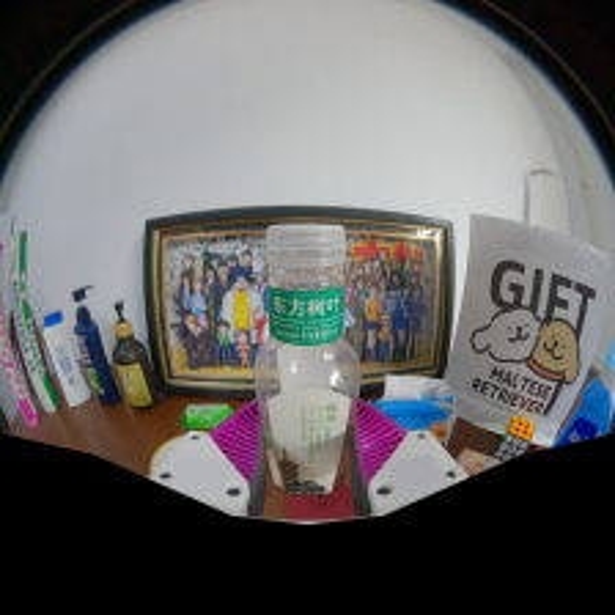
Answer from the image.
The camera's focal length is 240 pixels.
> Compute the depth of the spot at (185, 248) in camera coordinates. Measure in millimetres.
388 mm
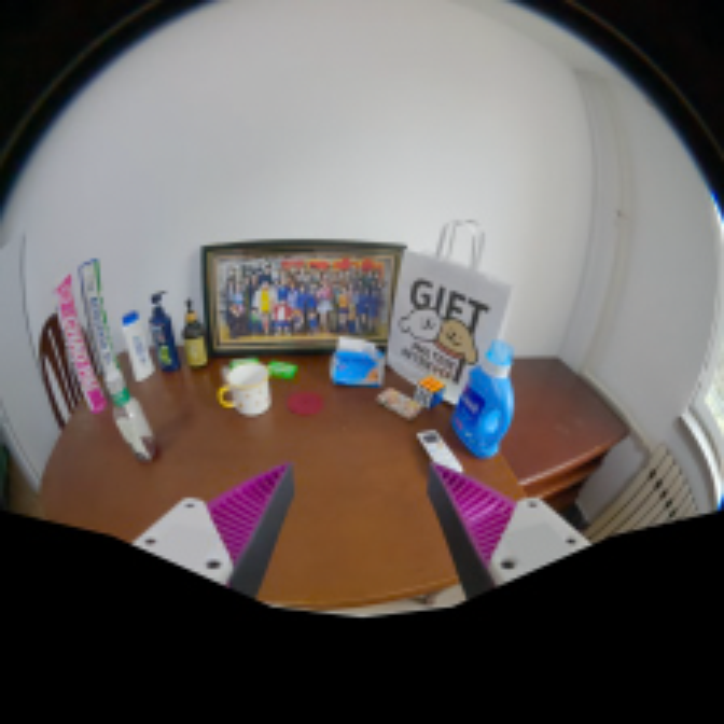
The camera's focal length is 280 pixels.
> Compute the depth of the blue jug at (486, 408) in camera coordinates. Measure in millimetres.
529 mm
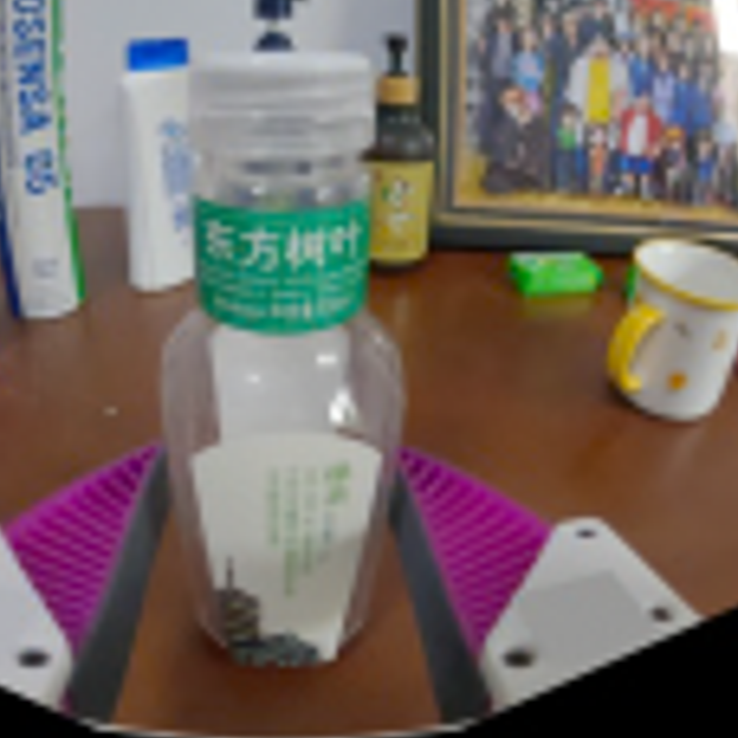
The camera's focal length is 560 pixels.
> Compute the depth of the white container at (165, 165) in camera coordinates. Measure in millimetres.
388 mm
